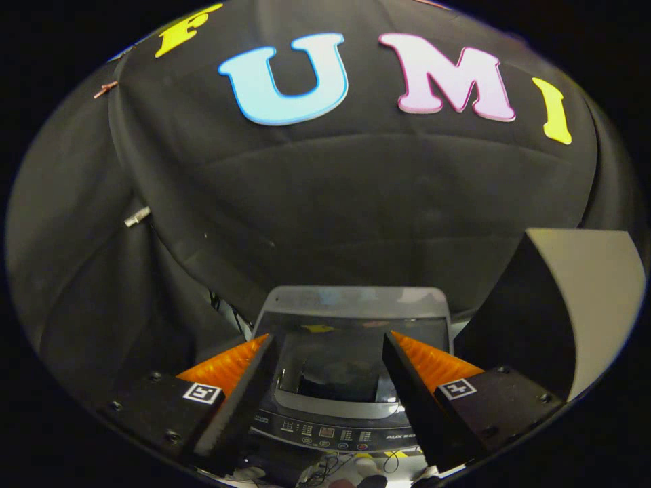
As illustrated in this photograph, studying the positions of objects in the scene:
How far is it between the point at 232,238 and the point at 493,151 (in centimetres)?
87.8

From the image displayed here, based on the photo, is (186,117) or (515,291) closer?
(515,291)

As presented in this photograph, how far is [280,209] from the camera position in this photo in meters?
0.638

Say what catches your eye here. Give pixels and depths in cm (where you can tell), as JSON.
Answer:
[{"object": "small square marker tag", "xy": [202, 394], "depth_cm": 6.0}, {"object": "dark angled panel", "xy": [521, 312]}]

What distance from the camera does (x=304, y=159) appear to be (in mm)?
535

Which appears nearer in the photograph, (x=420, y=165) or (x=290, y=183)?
(x=420, y=165)

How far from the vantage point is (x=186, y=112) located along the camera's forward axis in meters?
0.437

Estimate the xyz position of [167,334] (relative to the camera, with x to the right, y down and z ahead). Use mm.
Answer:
(-669, 424, 681)

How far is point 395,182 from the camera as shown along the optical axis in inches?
21.79

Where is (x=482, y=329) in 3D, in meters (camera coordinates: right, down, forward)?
(0.265, 0.163, 0.279)

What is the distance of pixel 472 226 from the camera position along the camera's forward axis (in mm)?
601

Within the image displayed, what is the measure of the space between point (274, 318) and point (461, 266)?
69.0 cm

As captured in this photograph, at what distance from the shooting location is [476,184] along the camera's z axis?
1.662ft

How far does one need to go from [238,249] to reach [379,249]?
0.493 metres

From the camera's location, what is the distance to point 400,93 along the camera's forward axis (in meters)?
0.387

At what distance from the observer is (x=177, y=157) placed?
0.533 meters

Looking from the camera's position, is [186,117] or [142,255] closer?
[186,117]

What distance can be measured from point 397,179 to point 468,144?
9.32 inches
